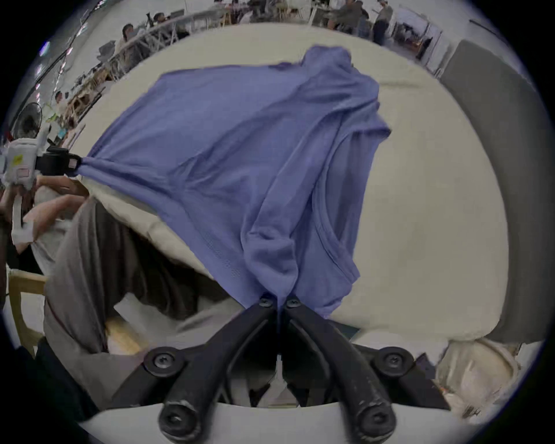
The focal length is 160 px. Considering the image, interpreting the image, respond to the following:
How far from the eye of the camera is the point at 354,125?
0.458 feet

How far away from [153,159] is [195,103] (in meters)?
0.080

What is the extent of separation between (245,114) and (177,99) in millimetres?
106

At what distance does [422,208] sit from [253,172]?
0.686ft

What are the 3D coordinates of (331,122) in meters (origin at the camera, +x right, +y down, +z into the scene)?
(0.055, -0.101, 0.141)

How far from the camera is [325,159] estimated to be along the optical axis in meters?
0.138

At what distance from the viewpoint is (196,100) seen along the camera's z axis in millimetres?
141

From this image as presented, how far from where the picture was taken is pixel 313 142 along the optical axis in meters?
0.138

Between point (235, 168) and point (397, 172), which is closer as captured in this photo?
point (235, 168)

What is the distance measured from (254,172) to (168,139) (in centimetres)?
11.2

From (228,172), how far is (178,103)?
0.126 meters

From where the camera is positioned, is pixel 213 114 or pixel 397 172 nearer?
pixel 213 114

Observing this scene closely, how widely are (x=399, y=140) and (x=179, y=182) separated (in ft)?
0.977

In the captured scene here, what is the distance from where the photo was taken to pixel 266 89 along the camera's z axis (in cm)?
13.5

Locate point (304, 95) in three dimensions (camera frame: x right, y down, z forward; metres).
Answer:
(0.029, -0.134, 0.138)

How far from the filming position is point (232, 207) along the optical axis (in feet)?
0.481

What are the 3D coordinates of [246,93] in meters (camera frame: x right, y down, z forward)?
(-0.033, -0.135, 0.137)

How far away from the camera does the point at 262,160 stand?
143 mm

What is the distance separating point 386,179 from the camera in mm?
170

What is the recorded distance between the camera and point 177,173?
0.467 ft
